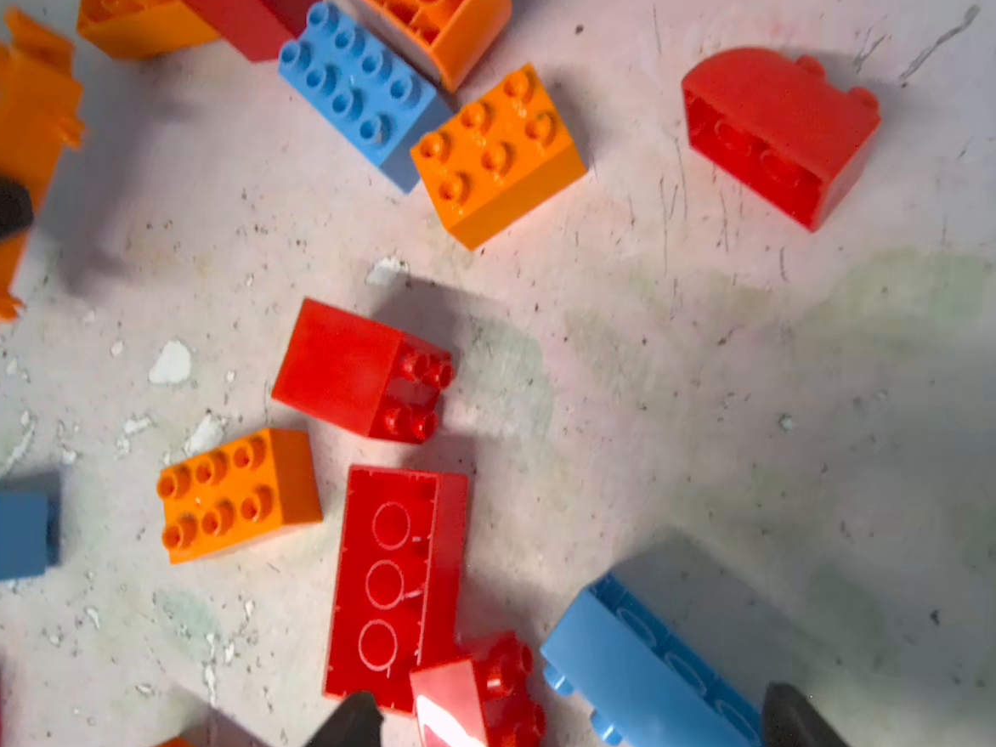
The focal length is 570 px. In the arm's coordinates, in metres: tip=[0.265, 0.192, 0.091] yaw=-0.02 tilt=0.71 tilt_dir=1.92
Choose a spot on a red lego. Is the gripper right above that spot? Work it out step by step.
Red lego: pixel (777, 124)
Spot straight below the gripper: (615, 647)
Gap right in the picture ≈ 0.045 m
Gap up in the picture ≈ 0.122 m
Picture right, in the arm's axes = (cos(yaw), sin(yaw)) = (cos(-0.02), sin(-0.02)) = (1.000, -0.020)
Picture up, in the arm's axes = (-sin(yaw), cos(yaw)) = (0.020, 1.000)
Move = gap right × picture right + gap up × picture up = 0.045 × (1.000, -0.020) + 0.122 × (0.020, 1.000) = (0.047, 0.121) m
Goal = tip + move = (0.265, 0.192) + (0.047, 0.121) = (0.312, 0.313) m
Distance to move = √(0.047² + 0.121²) = 0.130 m
Lined up (within 0.02 m)? 0.130 ≥ 0.02, so no
